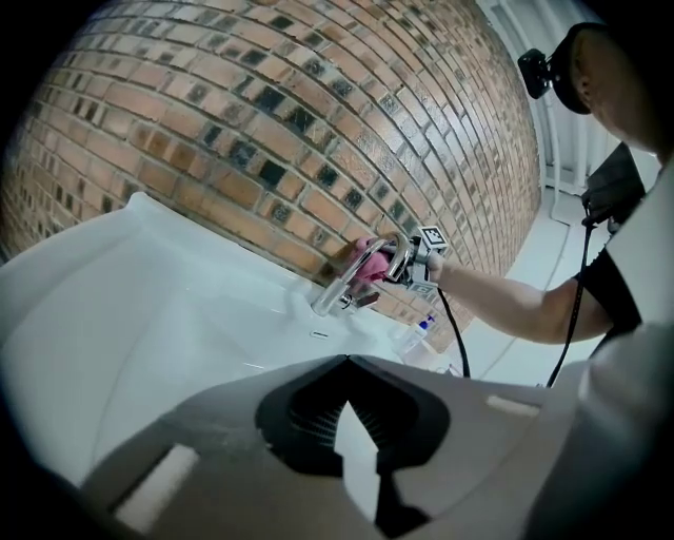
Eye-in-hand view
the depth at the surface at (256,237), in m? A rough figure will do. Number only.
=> 0.33
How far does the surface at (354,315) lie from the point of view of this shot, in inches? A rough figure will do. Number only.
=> 19
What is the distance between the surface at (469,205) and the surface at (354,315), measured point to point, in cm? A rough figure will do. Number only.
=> 59
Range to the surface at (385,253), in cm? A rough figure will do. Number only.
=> 36
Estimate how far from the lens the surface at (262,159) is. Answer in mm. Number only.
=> 259
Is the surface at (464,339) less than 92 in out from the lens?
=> Yes
